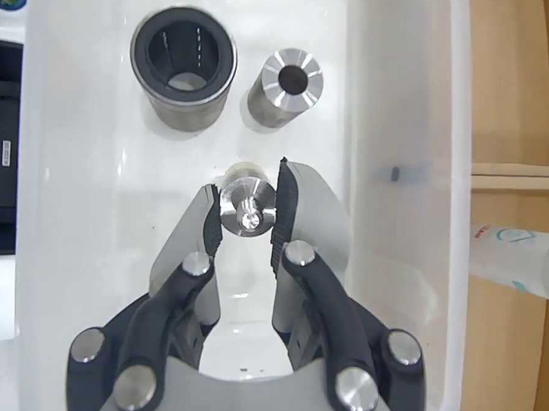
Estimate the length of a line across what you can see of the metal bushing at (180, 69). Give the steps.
Actual size ≈ 4.9 cm
Edge pixels: (144, 89), (233, 41)
Size in the image = √((233 − 144)² + (89 − 41)²) = 101 px
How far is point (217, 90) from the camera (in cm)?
14.3
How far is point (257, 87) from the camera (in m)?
0.180
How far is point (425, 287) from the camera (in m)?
0.155
